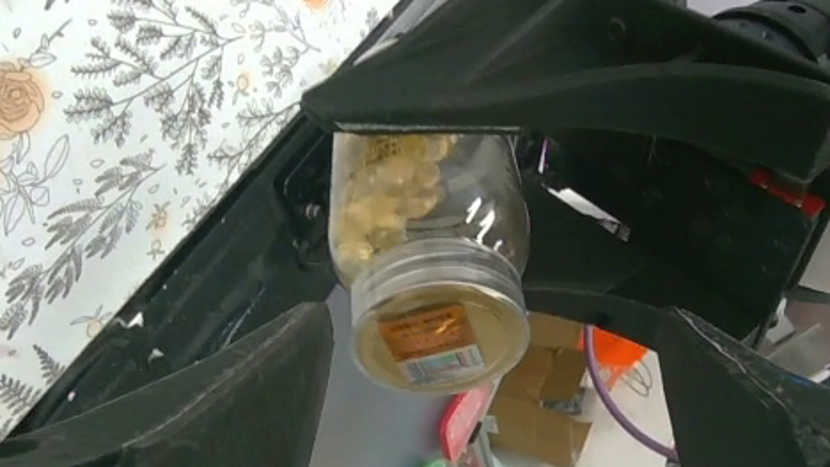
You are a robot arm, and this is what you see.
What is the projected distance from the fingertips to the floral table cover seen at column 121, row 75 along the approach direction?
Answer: 19 centimeters from the fingertips.
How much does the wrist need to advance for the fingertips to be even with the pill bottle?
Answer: Looks like 2 centimeters.
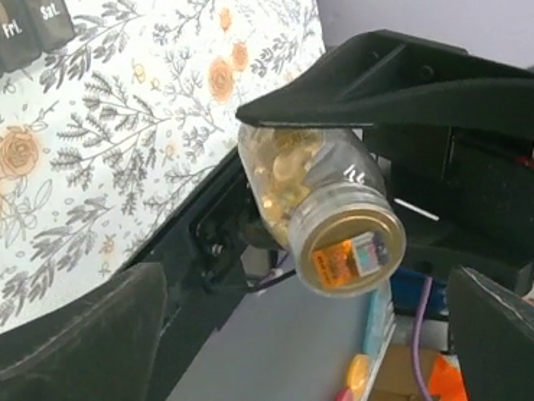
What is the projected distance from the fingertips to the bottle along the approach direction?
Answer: 6 centimeters from the fingertips.
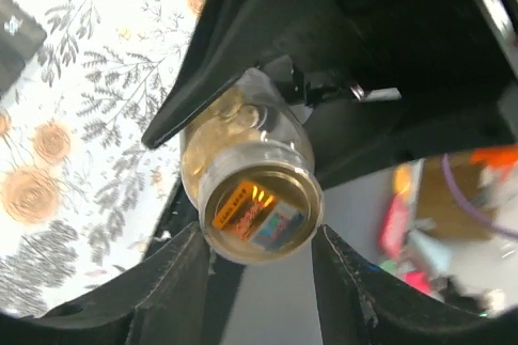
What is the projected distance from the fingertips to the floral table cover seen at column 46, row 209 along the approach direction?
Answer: 10 centimeters from the fingertips.
